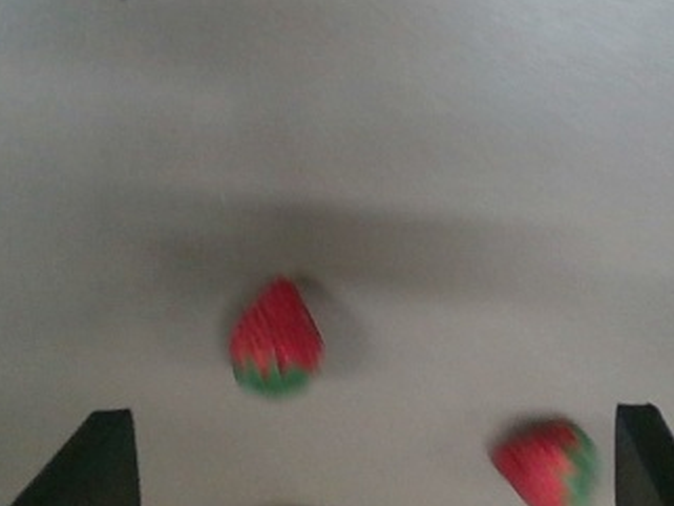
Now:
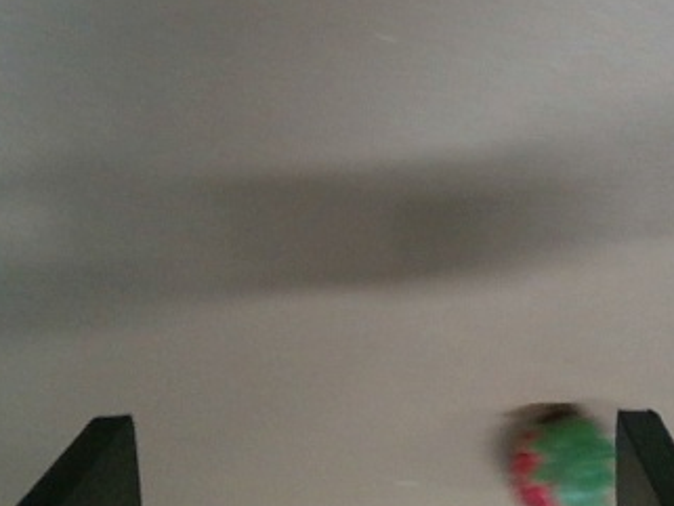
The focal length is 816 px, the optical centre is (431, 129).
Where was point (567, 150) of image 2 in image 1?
[343, 308]
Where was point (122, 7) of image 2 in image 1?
[61, 146]
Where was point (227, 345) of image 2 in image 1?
[65, 412]
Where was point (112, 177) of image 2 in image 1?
[18, 261]
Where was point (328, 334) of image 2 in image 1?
[144, 419]
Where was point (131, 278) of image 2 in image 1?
[8, 342]
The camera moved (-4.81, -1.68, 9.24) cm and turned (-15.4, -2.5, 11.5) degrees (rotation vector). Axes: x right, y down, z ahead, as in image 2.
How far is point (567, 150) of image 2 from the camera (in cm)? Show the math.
In image 1: (343, 308)
Lens distortion: small
With the camera's turn undone = (343, 308) rotated by (15.4, 2.5, -11.5) degrees = (395, 97)
Shift in x = 395 - 567 = -172 px
Pixels from centre = 395 - 431 = -36 px
Depth = (focal length · move right - pixels from centre · move ahead) / shift = (816 · (-4.81) - (-36) · 9.24) / (-172) = (-3924.96 - (-332.64)) / (-172) = -3592.32 / (-172) = 20.9 cm
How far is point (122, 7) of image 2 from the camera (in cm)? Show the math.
In image 1: (61, 146)
Lens distortion: small
With the camera's turn undone = (61, 146) rotated by (15.4, 2.5, -11.5) degrees = (85, -3)
Shift in x = 85 - 122 = -37 px
Pixels from centre = 85 - 431 = -346 px
Depth = (focal length · move right - pixels from centre · move ahead) / shift = (816 · (-4.81) - (-346) · 9.24) / (-37) = (-3924.96 - (-3197.04)) / (-37) = -727.92 / (-37) = 19.7 cm
